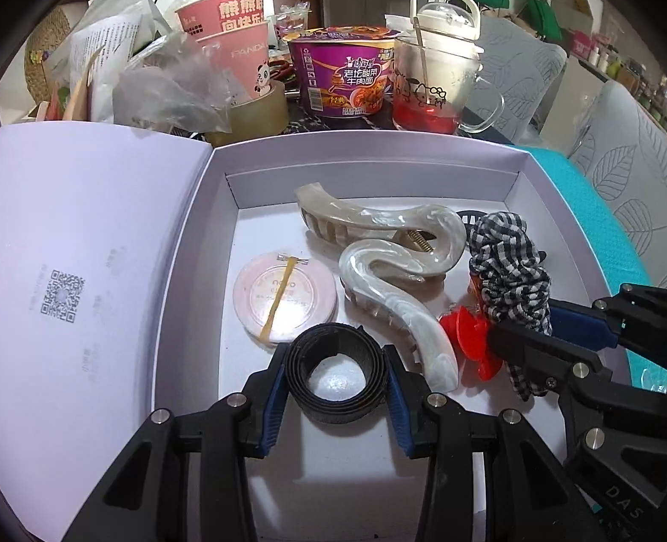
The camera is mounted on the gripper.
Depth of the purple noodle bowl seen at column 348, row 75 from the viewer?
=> 21.7cm
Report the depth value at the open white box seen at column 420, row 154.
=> 14.8cm
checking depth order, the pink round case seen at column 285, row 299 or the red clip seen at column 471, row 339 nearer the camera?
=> the red clip
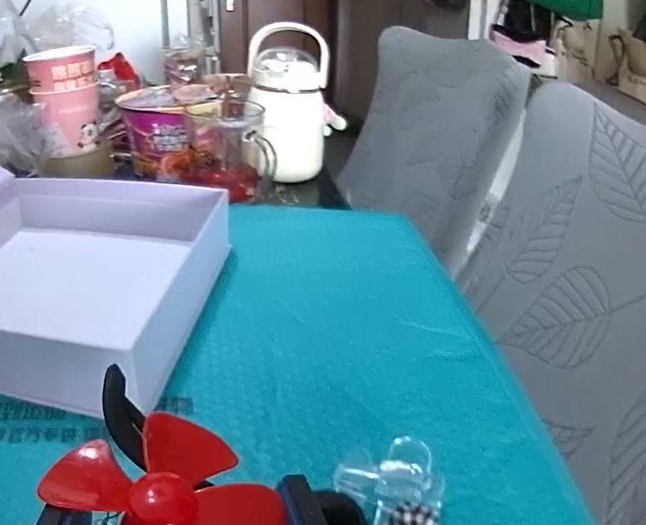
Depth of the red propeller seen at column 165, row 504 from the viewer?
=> 9.1cm
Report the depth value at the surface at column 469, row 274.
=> 57.4cm
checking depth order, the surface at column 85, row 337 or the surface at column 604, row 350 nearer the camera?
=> the surface at column 85, row 337
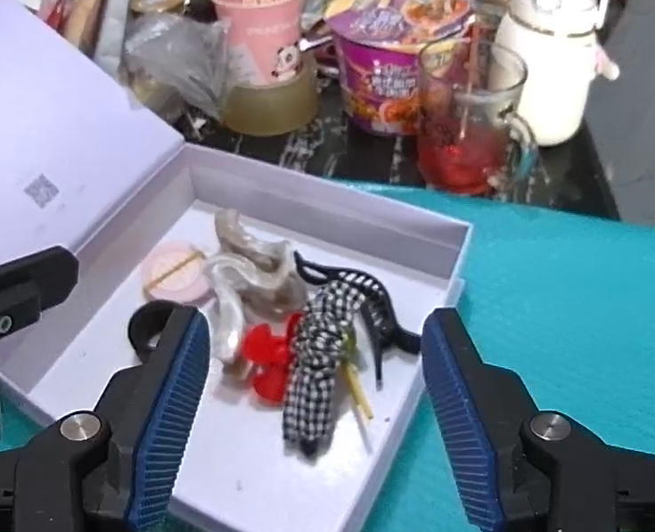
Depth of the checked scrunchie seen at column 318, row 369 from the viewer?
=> 28.9cm
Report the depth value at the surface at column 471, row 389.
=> 9.0cm
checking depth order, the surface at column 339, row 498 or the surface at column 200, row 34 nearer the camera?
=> the surface at column 339, row 498
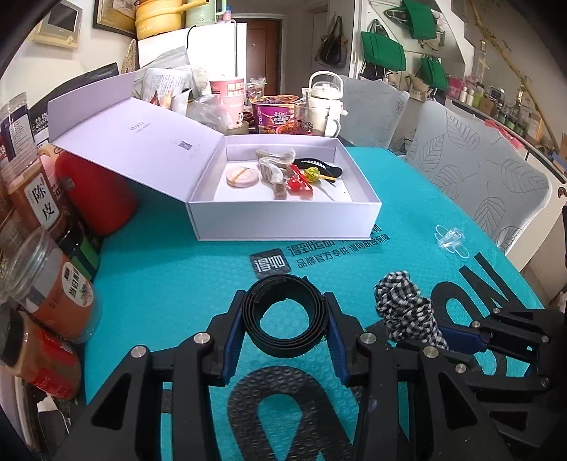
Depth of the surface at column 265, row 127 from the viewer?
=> 50.3cm
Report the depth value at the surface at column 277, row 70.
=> 294.0cm
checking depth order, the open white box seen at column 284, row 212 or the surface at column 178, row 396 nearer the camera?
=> the surface at column 178, row 396
